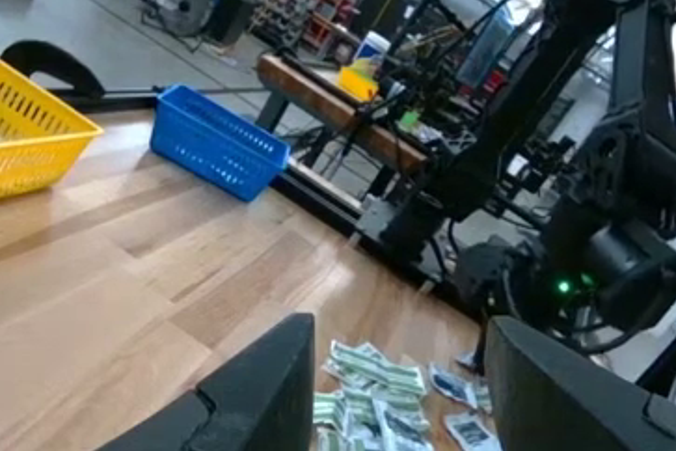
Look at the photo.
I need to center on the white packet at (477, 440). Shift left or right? right
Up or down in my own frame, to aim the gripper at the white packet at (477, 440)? down
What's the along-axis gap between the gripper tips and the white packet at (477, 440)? about 0.315 meters
